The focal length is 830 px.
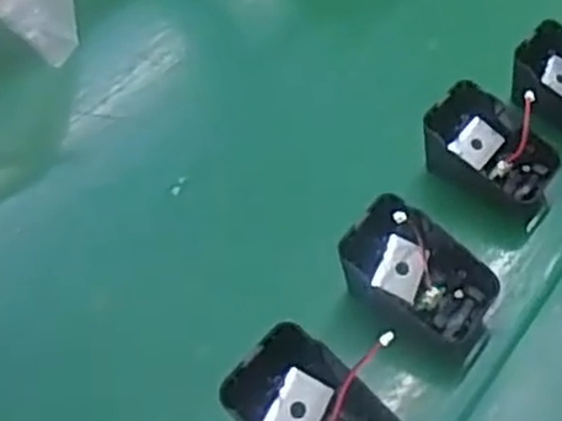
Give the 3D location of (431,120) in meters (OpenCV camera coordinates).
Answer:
(0.077, -0.046, 0.414)

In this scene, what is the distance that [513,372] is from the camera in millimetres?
368

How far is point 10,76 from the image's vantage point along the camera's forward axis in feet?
1.858

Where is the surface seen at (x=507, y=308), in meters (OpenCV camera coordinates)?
(0.107, 0.046, 0.386)

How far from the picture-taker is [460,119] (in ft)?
1.382

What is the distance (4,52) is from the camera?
0.559 metres

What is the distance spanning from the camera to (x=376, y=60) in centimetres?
53.5

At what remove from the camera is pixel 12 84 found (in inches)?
22.38

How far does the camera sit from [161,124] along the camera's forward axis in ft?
1.544

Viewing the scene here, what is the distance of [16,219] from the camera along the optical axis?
44.8 centimetres

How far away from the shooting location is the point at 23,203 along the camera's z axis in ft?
1.488

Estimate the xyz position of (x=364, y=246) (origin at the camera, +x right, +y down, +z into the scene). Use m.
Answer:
(0.039, 0.015, 0.376)
